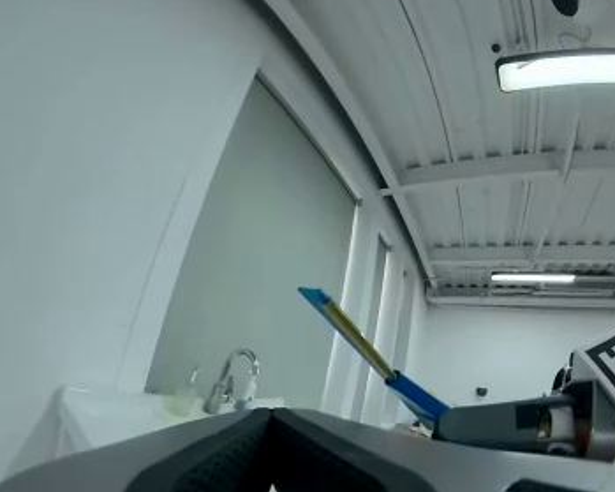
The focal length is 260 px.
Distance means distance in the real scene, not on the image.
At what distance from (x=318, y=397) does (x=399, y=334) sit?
5.360 feet

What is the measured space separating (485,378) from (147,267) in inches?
178.28

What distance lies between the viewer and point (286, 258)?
59.16 inches

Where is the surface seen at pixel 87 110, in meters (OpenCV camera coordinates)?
(-0.602, -0.413, 0.574)

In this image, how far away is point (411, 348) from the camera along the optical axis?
3.33 meters

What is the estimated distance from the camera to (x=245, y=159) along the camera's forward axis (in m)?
1.29

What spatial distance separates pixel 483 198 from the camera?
8.031 ft

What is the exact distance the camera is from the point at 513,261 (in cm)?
292.2

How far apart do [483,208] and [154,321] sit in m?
3.02

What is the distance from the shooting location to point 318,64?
1.47 m

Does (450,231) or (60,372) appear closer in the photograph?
(60,372)

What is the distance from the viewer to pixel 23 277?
0.42 meters

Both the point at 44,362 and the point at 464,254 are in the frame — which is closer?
the point at 44,362

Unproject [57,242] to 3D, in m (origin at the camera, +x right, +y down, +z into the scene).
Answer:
(-0.616, -0.029, 0.495)

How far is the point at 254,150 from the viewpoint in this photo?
1.35 metres

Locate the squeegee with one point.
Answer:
(367, 351)

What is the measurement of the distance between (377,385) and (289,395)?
138.9 centimetres

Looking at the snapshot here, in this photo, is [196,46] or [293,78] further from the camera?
[293,78]
